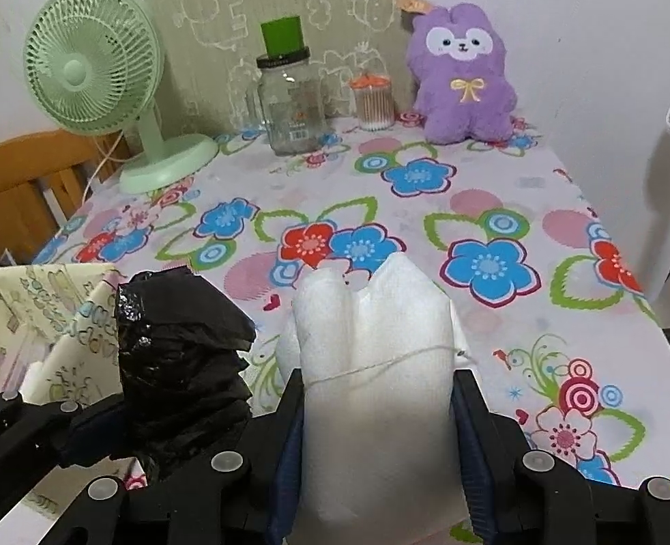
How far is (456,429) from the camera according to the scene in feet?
0.327

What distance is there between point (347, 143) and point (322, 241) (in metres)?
0.234

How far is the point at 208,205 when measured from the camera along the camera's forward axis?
50.2cm

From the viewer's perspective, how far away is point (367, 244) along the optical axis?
382 millimetres

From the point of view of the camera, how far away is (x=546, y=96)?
0.595 meters

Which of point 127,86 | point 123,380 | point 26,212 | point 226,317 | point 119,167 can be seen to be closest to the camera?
point 123,380

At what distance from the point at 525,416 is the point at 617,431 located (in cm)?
6.1

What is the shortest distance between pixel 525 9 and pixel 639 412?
0.596m

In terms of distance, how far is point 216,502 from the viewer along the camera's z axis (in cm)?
6.7

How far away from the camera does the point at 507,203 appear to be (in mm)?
396

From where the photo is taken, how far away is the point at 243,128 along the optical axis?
70.7 cm

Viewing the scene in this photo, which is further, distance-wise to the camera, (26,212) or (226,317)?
(26,212)

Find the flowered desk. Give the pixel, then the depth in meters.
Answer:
(454, 190), 0.431 meters

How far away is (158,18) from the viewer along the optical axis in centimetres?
58.0

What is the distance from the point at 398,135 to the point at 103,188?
50.2cm

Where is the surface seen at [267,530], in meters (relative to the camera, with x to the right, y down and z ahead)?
(-0.014, 0.047, 0.066)

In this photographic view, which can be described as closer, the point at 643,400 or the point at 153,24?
the point at 643,400

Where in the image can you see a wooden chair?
(3, 197)

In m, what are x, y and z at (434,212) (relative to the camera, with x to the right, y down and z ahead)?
(0.098, -0.059, 0.403)
